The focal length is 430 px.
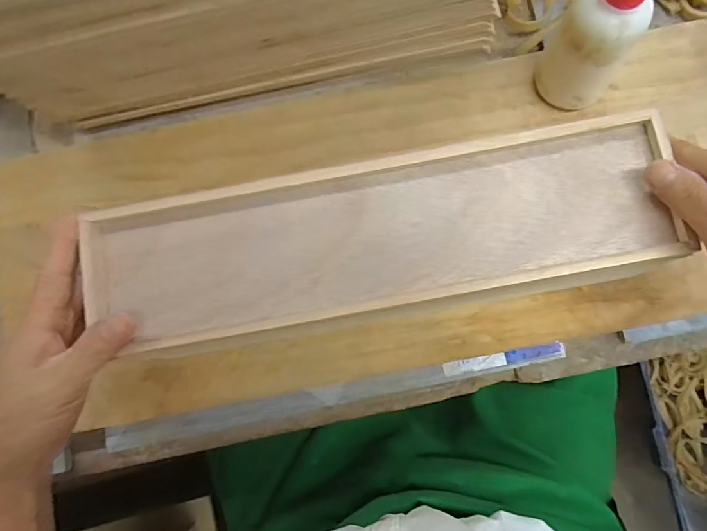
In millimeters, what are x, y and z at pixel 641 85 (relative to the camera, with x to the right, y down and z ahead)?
(251, -157, 350)

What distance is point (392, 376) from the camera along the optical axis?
14.13 inches

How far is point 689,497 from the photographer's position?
2.832 feet

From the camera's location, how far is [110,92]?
36.0 cm

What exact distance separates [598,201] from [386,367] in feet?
0.67

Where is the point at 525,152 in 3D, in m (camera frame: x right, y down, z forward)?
(0.114, -0.074, 0.272)

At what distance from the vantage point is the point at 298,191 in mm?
288

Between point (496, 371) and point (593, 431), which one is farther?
point (593, 431)

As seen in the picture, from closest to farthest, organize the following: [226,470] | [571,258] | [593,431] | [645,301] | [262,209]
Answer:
1. [571,258]
2. [262,209]
3. [645,301]
4. [593,431]
5. [226,470]

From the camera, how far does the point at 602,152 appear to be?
0.27 m

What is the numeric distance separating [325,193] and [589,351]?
259 mm

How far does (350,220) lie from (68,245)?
0.606ft

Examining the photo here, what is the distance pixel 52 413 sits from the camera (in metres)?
0.27

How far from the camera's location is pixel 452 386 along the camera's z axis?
357mm

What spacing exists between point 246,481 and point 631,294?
396mm

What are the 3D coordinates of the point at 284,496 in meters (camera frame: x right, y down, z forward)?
(-0.064, 0.219, 0.413)

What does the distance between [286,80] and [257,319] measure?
8.97 inches

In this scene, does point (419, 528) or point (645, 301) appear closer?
point (419, 528)

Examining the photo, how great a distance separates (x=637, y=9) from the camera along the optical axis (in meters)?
0.27

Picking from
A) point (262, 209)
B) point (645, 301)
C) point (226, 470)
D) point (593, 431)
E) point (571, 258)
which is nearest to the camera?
point (571, 258)

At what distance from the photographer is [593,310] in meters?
0.34

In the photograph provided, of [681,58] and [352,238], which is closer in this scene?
[352,238]

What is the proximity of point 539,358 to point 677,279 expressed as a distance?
0.13m
